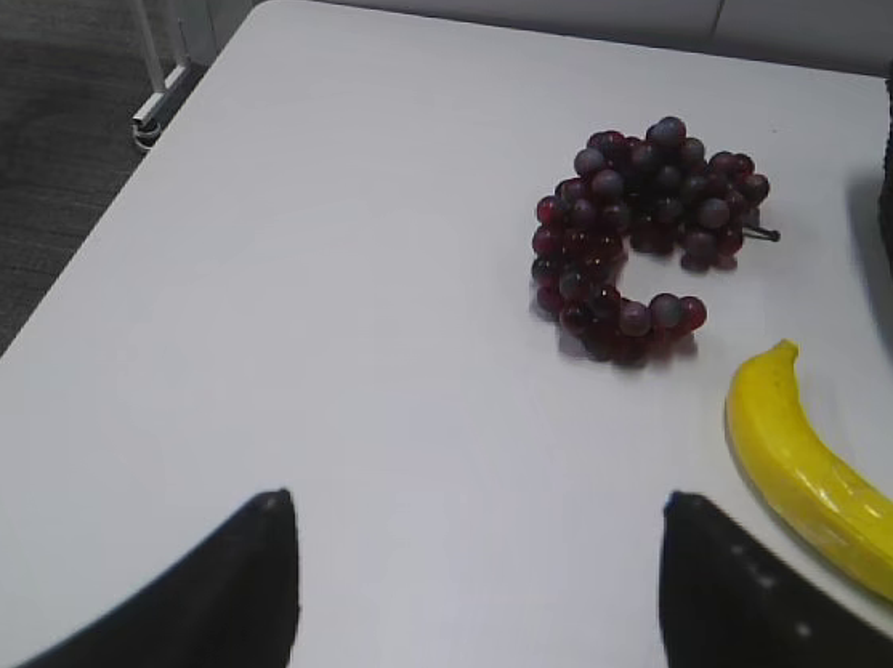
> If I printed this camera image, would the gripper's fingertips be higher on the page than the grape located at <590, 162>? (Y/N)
N
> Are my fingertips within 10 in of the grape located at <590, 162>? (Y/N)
N
